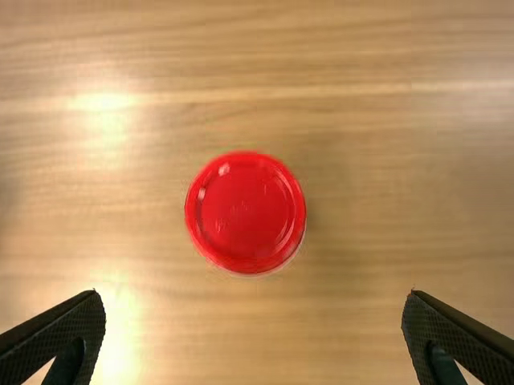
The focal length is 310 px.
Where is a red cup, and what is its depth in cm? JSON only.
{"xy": [245, 202], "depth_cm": 16.1}
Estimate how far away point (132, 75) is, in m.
0.29
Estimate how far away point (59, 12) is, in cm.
29.6
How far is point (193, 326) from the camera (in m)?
0.26
